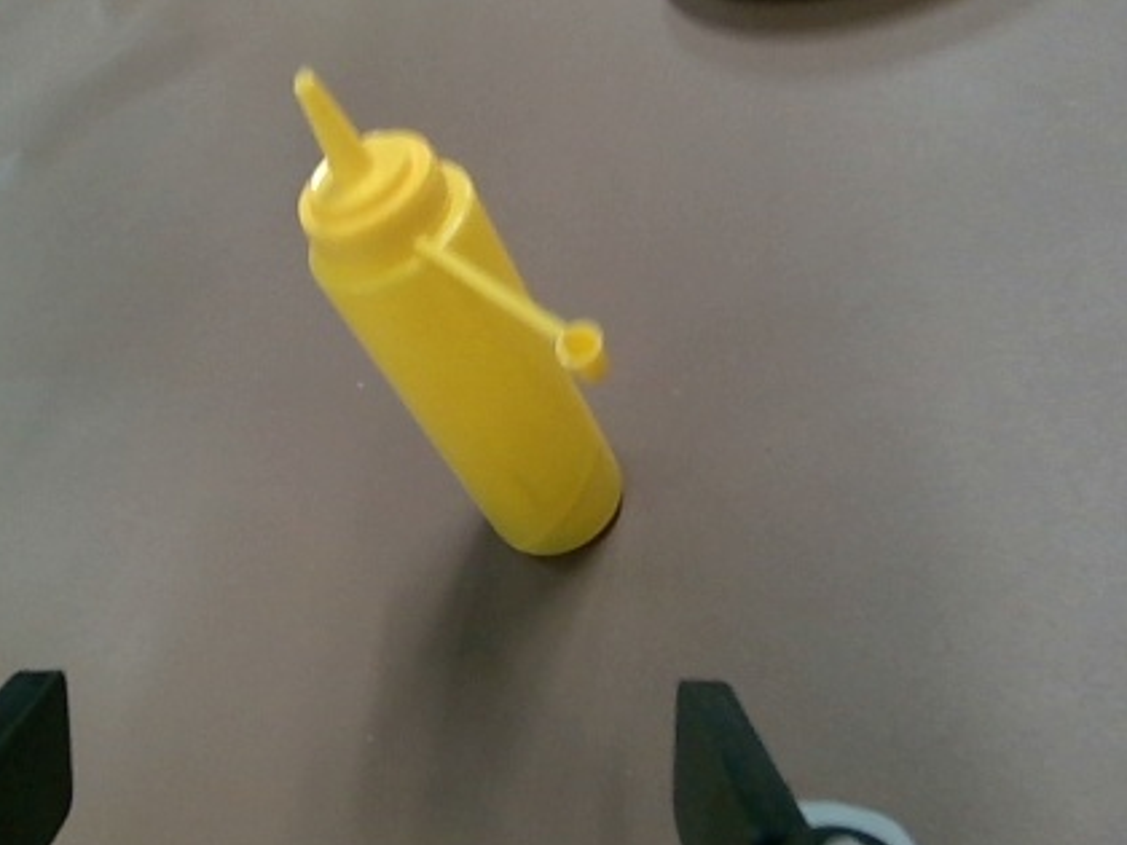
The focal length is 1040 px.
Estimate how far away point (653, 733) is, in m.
0.291
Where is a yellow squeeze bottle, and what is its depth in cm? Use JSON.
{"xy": [409, 258], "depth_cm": 25.6}
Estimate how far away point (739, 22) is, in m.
0.495
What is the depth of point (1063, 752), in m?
0.248
